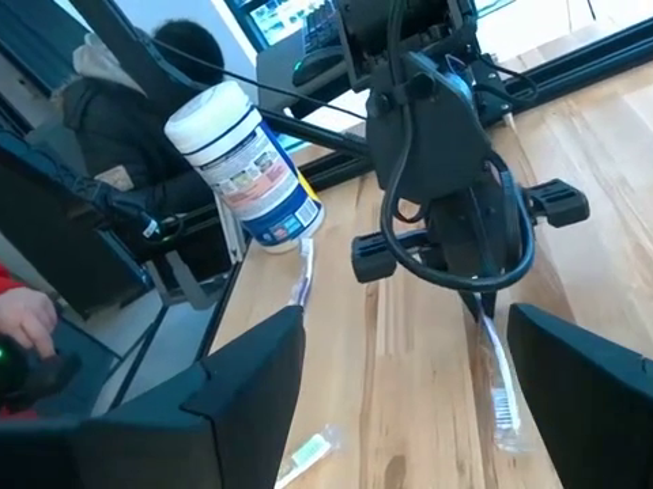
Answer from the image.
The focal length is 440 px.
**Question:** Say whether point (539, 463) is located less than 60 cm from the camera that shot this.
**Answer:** yes

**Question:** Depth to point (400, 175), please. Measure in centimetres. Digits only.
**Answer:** 24.1

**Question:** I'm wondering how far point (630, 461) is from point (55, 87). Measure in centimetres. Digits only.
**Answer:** 293.1

